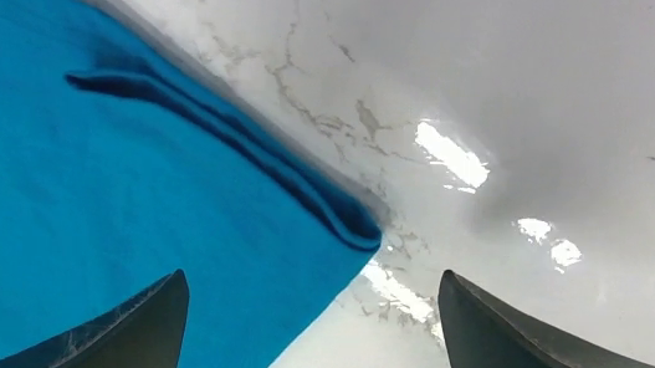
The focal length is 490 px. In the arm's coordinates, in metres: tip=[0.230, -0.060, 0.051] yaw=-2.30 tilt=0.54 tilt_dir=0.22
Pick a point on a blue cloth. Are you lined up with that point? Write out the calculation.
Blue cloth: at (87, 173)
Going straight down, the gripper lands at: (347, 238)
Error right in the picture: about -0.136 m
Error up in the picture: about -0.007 m, after correcting for the viewing angle (in raw pixels, the point is above the landing spot)
Picture right, in the arm's axes = (cos(yaw), sin(yaw)) = (cos(-2.30), sin(-2.30)) = (-0.666, -0.746)
Picture up, in the arm's axes = (-sin(yaw), cos(yaw)) = (0.746, -0.666)
Move = error right * picture right + error up * picture up = -0.136 * (-0.666, -0.746) + (-0.007) * (0.746, -0.666) = (0.085, 0.106) m
New position = tip + move = (0.230, -0.060) + (0.085, 0.106) = (0.315, 0.046) m
Length of the move = sqrt(0.085^2 + 0.106^2) = 0.136 m
Lined up (within 0.02 m)? 0.136 >= 0.02, so no
